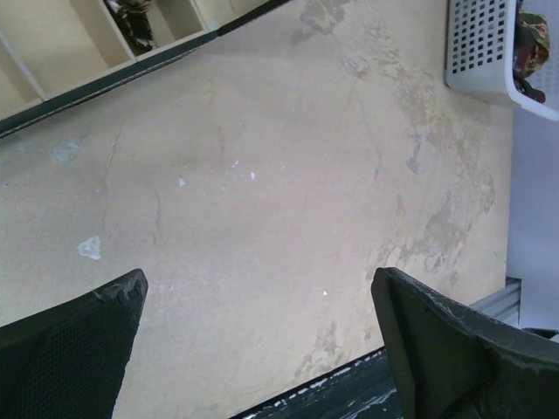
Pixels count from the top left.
Looking at this photo, is pixel x=1, y=74 or the table at x=259, y=218 farther from where the picture was taken?
Answer: the table at x=259, y=218
How far into the scene is pixel x=277, y=390, counting from the camera? (Unit: cm)
Answer: ~39.1 cm
Please determine how far apart pixel x=147, y=264 and the table at x=259, y=218 are. (Unit: cm)
Answer: ~11.3 cm
What's the depth of pixel x=540, y=255 in this frame? (Unit: cm)
Answer: ~75.0 cm
